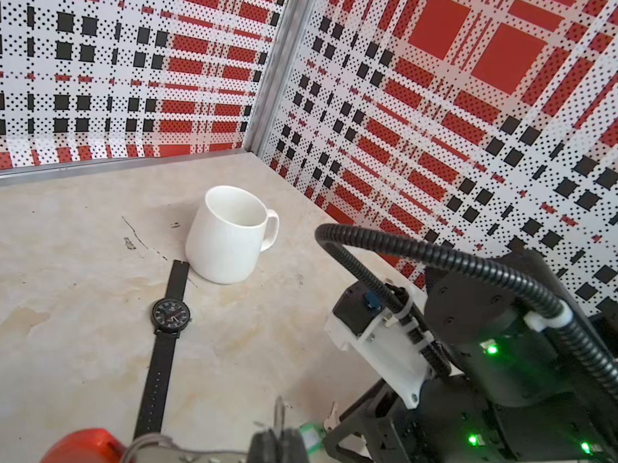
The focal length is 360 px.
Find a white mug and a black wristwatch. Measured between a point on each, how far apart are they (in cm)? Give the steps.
White mug: at (227, 239), depth ≈ 41.9 cm
Black wristwatch: at (169, 313), depth ≈ 39.1 cm
Gap in the image plane ≈ 9.5 cm
Depth gap = 41.9 − 39.1 = 2.8 cm
Total distance = √(gap in the image plane² + depth gap²) = √(9.5² + 2.8²) = 9.9 cm
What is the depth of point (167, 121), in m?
0.66
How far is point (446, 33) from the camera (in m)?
0.56
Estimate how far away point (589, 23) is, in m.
0.46
